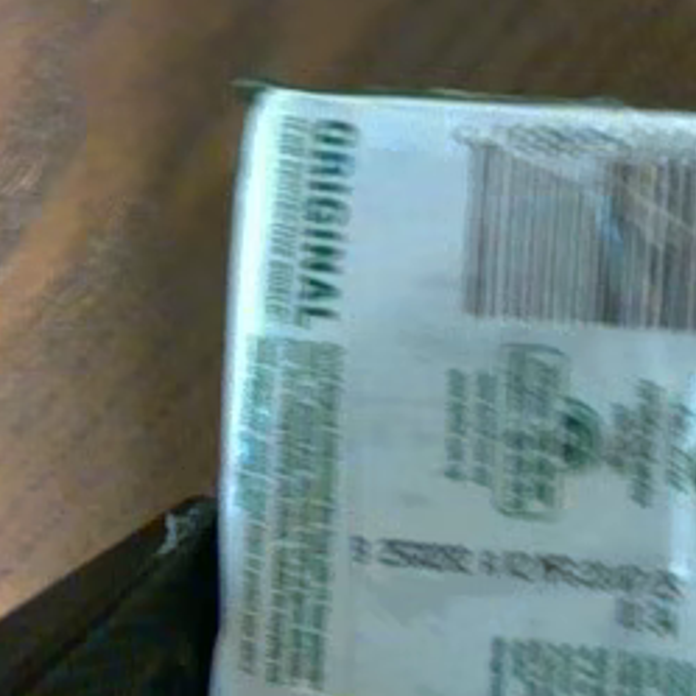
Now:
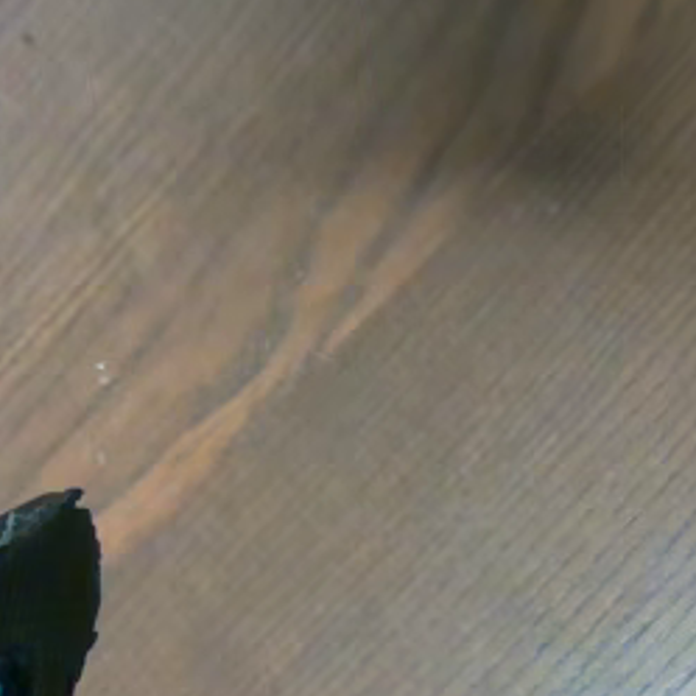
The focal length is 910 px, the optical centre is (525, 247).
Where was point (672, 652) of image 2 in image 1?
out of view
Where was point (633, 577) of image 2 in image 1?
out of view
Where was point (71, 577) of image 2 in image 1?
on the gripper
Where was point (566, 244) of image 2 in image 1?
out of view
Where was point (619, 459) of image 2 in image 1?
out of view
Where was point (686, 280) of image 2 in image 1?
out of view
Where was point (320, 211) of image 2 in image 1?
out of view
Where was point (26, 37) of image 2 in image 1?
out of view
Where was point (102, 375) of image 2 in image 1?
out of view
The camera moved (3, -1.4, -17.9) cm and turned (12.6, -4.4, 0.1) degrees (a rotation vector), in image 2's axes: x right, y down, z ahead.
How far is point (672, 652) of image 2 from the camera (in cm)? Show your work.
Match in image 1: out of view, so can't triangulate
Depth: about 24.9 cm
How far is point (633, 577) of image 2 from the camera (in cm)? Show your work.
Match in image 1: out of view, so can't triangulate
Depth: about 25.5 cm
